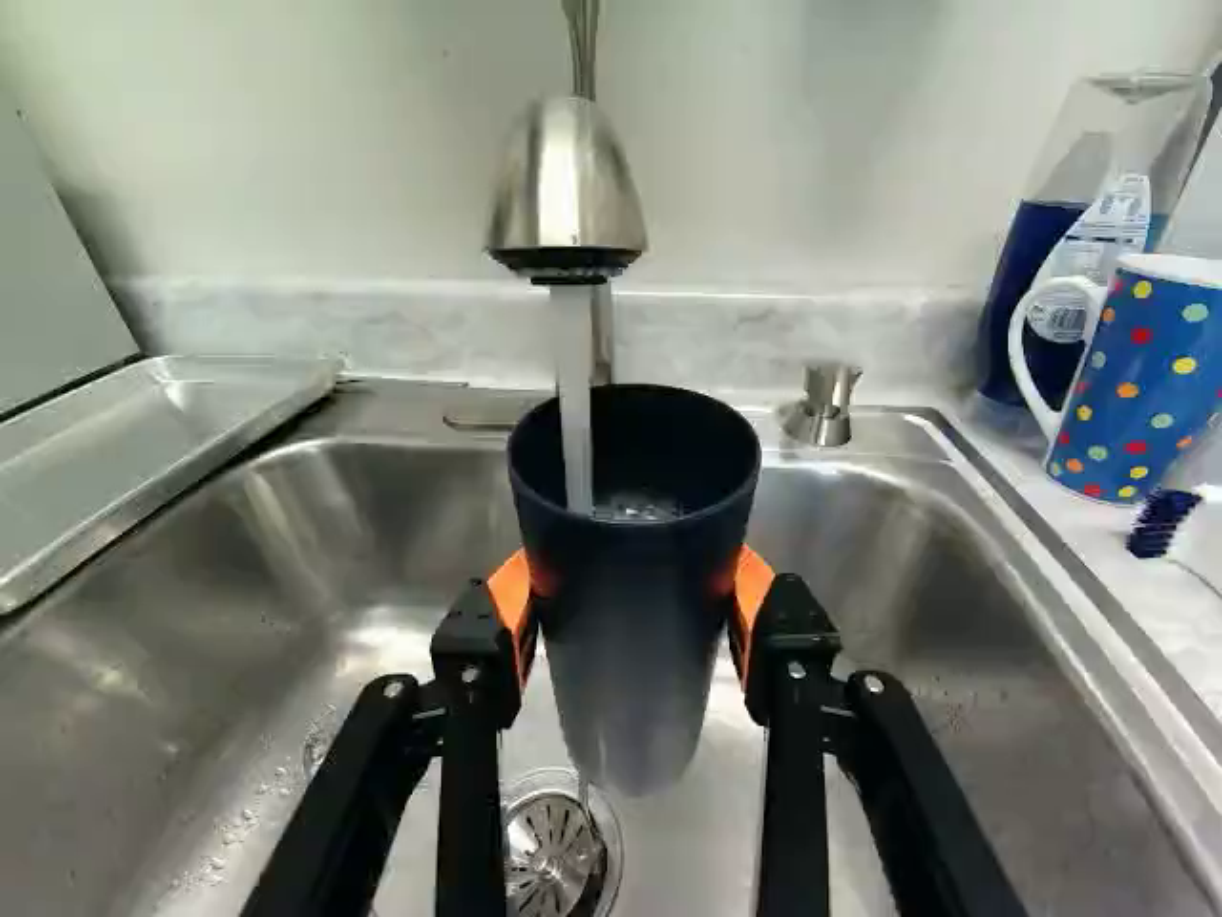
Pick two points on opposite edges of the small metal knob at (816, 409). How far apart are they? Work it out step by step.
True size ≈ 6.5 cm
Edges: (811, 444), (823, 361)
Size in pixels = √((823 - 811)² + (444 - 361)²) = 84 px
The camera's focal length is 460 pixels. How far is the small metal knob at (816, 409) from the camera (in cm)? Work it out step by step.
Distance = focal length × true size / size in pixels = 460 × 6.5 / 84 = 35.6 cm
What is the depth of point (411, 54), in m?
0.35
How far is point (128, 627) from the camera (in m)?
0.28
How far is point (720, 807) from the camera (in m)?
0.34
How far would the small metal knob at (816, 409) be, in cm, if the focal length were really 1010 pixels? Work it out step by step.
Distance = focal length × true size / size in pixels = 1010 × 6.5 / 84 = 78.2 cm
